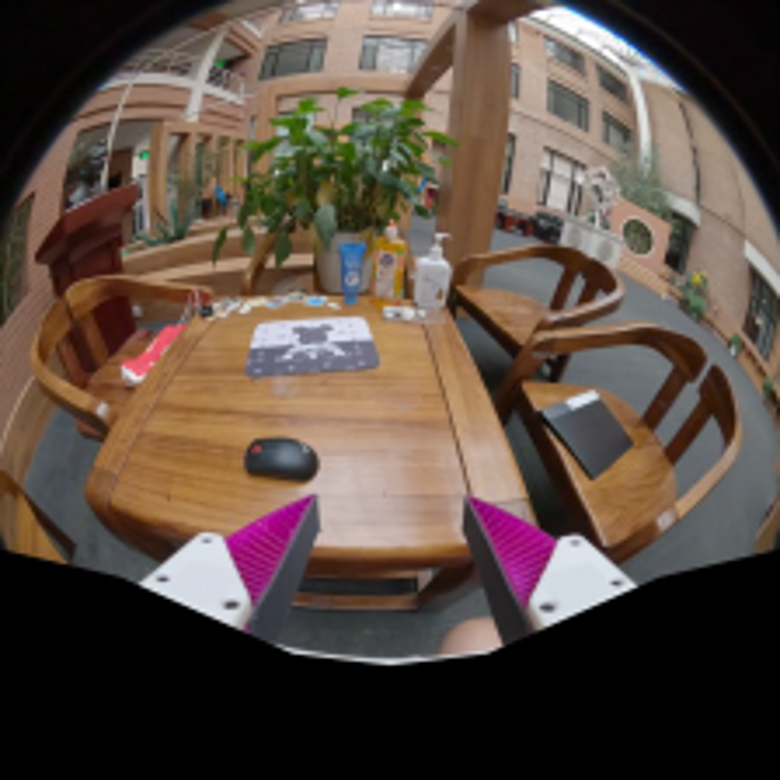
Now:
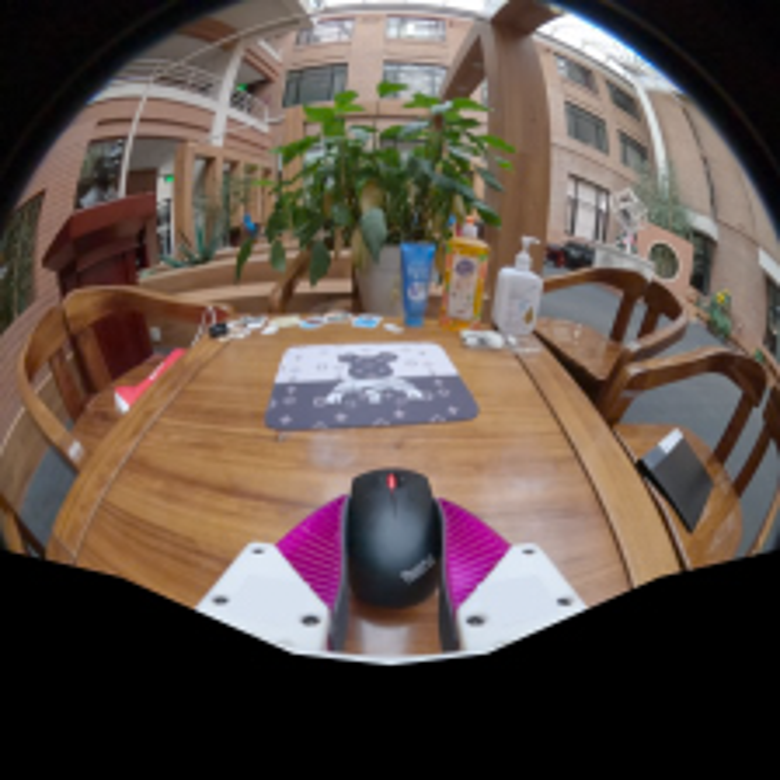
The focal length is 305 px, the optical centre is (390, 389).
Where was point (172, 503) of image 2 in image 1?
[191, 423]
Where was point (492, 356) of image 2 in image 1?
[403, 326]
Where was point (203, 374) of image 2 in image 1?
[200, 344]
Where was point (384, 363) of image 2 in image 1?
[323, 332]
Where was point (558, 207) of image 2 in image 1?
[532, 178]
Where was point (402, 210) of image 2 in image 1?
[352, 203]
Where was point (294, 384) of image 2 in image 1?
[262, 349]
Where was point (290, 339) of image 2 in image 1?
[260, 316]
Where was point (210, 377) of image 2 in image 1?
[205, 346]
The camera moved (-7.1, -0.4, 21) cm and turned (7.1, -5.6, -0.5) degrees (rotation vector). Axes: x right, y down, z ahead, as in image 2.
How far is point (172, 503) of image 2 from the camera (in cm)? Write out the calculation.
Match in image 1: (191, 423)
Lens distortion: too large to triangulate
Estimated depth ≈ 21.4 cm
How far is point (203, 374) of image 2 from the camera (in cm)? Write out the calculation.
Match in image 1: (200, 344)
Lens distortion: too large to triangulate
Estimated depth ≈ 41.1 cm
